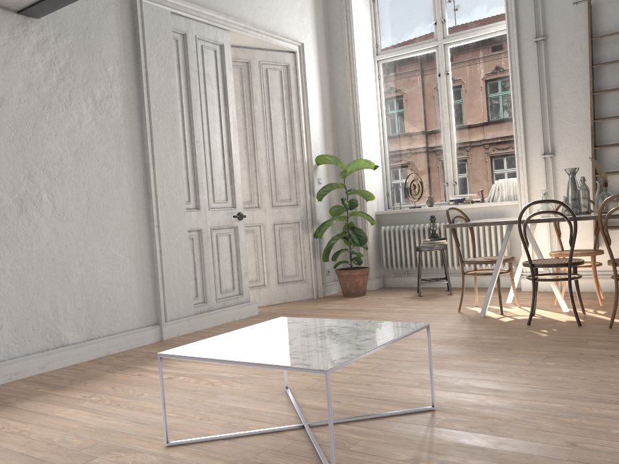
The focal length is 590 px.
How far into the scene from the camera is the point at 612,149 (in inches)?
219

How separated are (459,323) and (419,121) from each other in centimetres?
329

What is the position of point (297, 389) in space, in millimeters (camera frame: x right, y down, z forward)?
(-62, 842, 3157)

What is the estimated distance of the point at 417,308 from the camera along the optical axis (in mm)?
5508

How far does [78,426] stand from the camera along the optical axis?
2.81 metres

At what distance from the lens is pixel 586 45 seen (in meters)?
5.62

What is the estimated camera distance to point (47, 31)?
4.18 meters

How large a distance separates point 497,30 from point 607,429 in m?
5.29

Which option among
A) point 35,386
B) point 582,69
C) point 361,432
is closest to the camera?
point 361,432

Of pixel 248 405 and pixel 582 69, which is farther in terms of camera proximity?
pixel 582 69

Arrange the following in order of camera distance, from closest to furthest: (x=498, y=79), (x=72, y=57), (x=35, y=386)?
(x=35, y=386), (x=72, y=57), (x=498, y=79)

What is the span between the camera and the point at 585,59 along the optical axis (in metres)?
5.63

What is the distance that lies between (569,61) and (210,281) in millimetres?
4038

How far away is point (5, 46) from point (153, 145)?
132 cm

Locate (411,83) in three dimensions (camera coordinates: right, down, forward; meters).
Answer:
(1.25, -1.82, 7.21)

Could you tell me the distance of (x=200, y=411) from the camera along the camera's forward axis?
9.53 ft

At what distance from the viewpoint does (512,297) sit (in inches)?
212

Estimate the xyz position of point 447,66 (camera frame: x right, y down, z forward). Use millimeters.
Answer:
(1620, -1952, 6916)

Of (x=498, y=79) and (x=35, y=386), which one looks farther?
(x=498, y=79)

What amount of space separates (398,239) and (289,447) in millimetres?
4869

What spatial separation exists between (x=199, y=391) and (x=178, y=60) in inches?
125

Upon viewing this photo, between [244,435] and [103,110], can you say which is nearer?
[244,435]

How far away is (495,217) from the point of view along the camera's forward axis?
21.3 feet
